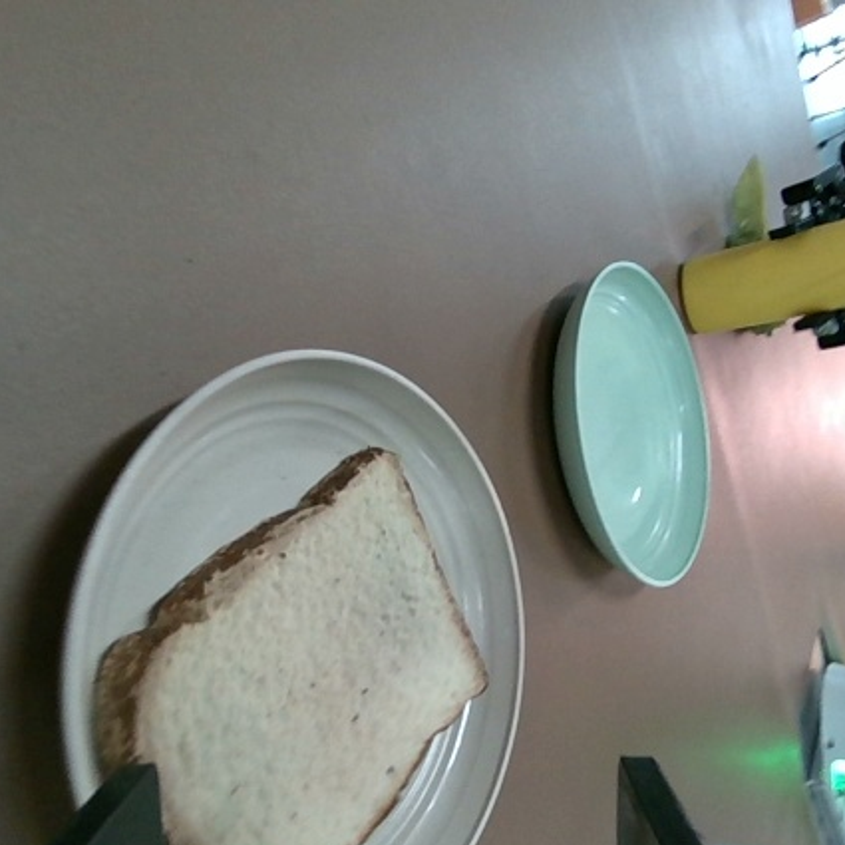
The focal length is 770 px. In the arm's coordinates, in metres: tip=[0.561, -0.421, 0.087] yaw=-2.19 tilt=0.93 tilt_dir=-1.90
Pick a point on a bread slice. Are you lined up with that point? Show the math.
Bread slice: at (289, 684)
Where the gripper would land if it went straight down: (175, 739)
Offset right in the picture: about 0.039 m
Offset up in the picture: about 0.011 m
Picture right, in the arm's axes = (cos(yaw), sin(yaw)) = (cos(-2.19), sin(-2.19)) = (-0.580, -0.814)
Picture up, in the arm's axes = (-sin(yaw), cos(yaw)) = (0.814, -0.580)
Move = offset right * picture right + offset up * picture up = 0.039 * (-0.580, -0.814) + 0.011 * (0.814, -0.580) = (-0.014, -0.038) m
Target = tip + move = (0.561, -0.421) + (-0.014, -0.038) = (0.547, -0.459) m
Distance to move = sqrt((-0.014)^2 + (-0.038)^2) = 0.040 m
Lined up (within 0.02 m)? 0.040 >= 0.02, so no
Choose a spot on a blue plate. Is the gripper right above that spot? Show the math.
Blue plate: at (629, 408)
Where the gripper would land if it went straight down: (175, 739)
Offset right in the picture: about 0.347 m
Offset up in the picture: about 0.161 m
Picture right, in the arm's axes = (cos(yaw), sin(yaw)) = (cos(-2.19), sin(-2.19)) = (-0.580, -0.814)
Picture up, in the arm's axes = (-sin(yaw), cos(yaw)) = (0.814, -0.580)
Move = offset right * picture right + offset up * picture up = 0.347 * (-0.580, -0.814) + 0.161 * (0.814, -0.580) = (-0.070, -0.376) m
Target = tip + move = (0.561, -0.421) + (-0.070, -0.376) = (0.491, -0.797) m
Distance to move = sqrt((-0.070)^2 + (-0.376)^2) = 0.382 m
Lined up (within 0.02 m)? 0.382 >= 0.02, so no
